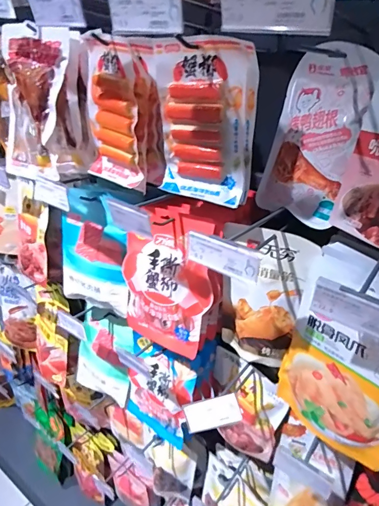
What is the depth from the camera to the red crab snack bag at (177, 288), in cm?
66.6
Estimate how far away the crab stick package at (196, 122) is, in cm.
52.9
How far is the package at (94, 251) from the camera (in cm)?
72.8
